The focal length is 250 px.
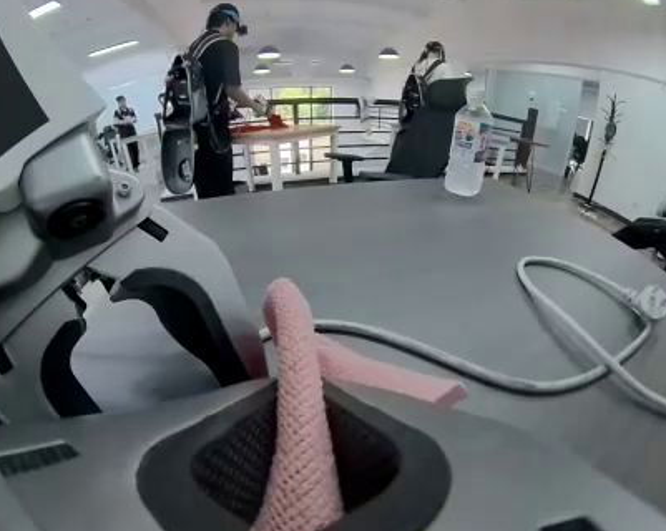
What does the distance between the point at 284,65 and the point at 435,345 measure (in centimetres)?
534.6

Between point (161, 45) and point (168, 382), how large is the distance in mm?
5314

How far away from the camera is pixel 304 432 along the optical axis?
73mm

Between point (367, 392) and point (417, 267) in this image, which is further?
point (417, 267)

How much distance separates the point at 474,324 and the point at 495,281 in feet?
0.256

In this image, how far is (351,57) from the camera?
12.909ft

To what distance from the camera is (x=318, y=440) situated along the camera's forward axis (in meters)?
0.073

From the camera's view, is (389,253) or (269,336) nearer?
(269,336)

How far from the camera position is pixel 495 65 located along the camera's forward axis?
3.670 m

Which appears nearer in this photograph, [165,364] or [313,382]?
[313,382]

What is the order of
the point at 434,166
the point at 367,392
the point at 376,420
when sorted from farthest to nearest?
1. the point at 434,166
2. the point at 367,392
3. the point at 376,420

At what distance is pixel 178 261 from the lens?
0.093 m

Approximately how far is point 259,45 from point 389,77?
2.563 meters

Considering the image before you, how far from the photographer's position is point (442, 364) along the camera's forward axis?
0.162 meters

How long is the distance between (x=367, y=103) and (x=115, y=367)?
330.0 cm

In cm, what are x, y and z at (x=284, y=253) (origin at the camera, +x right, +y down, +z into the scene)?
(-5.3, -1.4, 27.1)

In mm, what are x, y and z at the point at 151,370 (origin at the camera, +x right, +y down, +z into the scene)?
(-122, 75, 139)

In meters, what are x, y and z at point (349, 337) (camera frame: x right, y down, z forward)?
(0.013, 0.053, 0.180)

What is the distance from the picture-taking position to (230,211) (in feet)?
1.219

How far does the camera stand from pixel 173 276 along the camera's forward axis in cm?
9.1

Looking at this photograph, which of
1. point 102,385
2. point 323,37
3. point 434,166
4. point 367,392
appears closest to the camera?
point 367,392

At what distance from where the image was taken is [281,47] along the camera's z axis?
359.9 cm

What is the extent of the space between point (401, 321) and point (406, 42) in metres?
5.872
